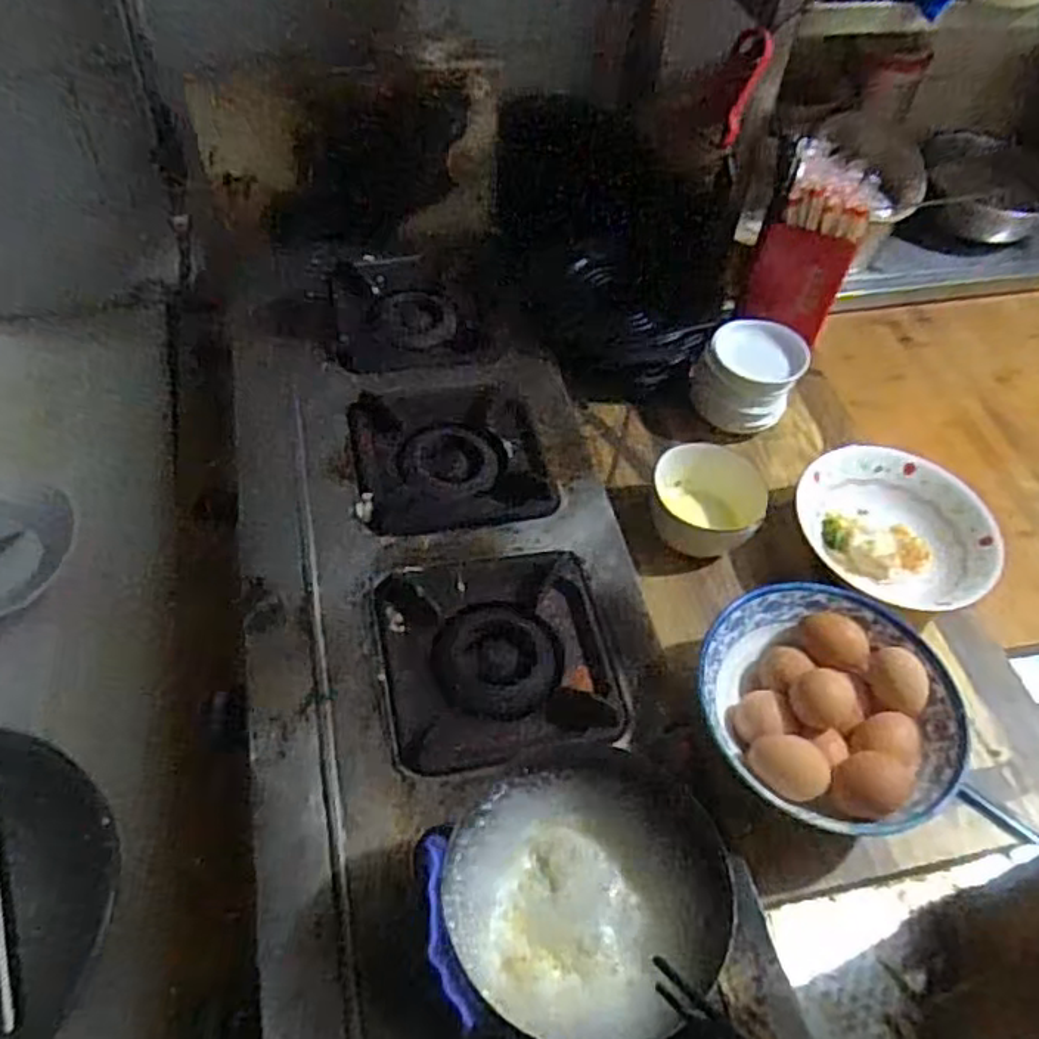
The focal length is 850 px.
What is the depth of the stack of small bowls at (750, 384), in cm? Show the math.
Opposite edges: (778, 323), (719, 431)
True size ≈ 12.2 cm
Apparent size = √((778 − 719)² + (431 − 323)²) = 123 px
Distance from the camera = focal length × true size ÷ apparent size = 850 × 12.2 ÷ 123 = 84.3 cm
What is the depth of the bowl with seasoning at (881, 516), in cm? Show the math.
Opposite edges: (799, 479), (1000, 579)
True size ≈ 20.0 cm
Apparent size = √((1000 − 799)² + (579 − 479)²) = 225 px
Distance from the camera = focal length × true size ÷ apparent size = 850 × 20.0 ÷ 225 = 75.6 cm
